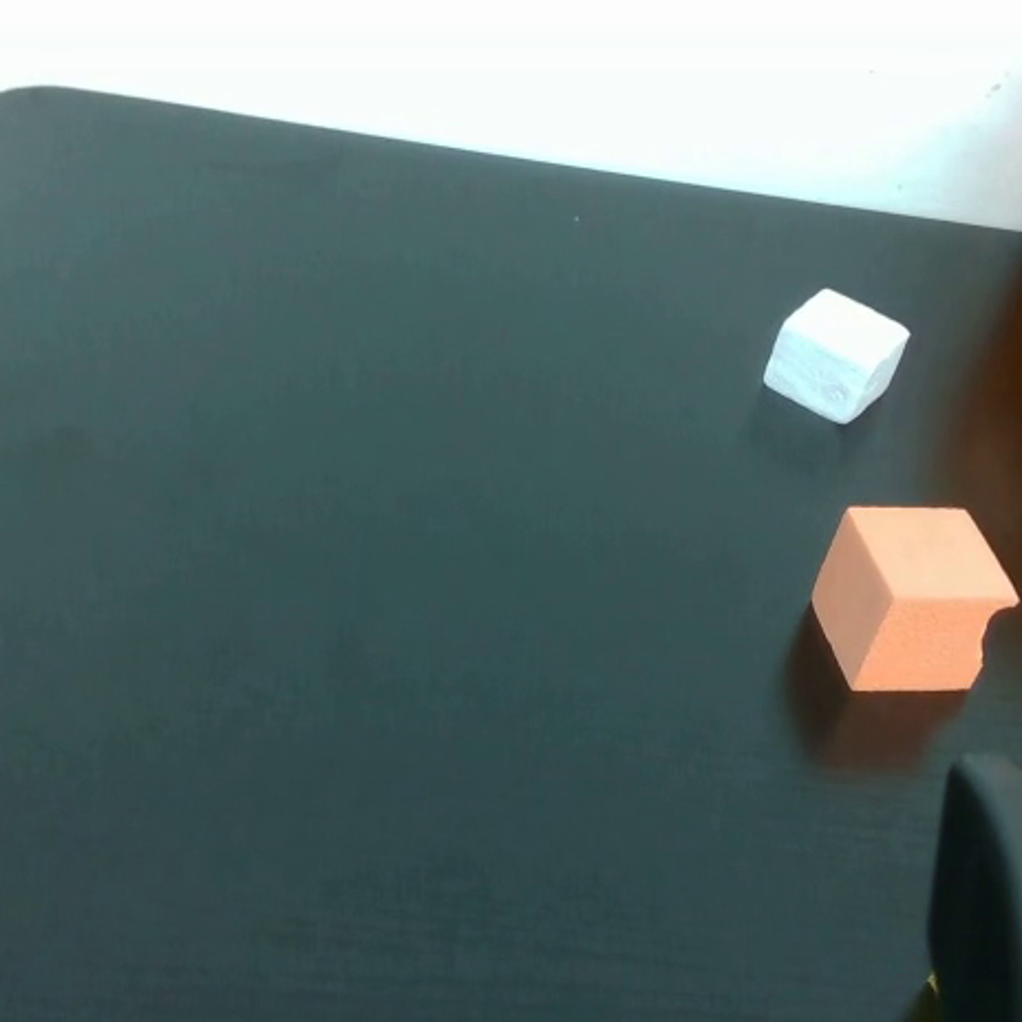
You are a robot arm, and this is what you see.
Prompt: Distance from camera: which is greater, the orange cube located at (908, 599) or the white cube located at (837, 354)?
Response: The white cube.

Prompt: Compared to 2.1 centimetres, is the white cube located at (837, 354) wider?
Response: Yes.

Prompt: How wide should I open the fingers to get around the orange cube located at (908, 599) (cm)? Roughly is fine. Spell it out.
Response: Six centimetres.

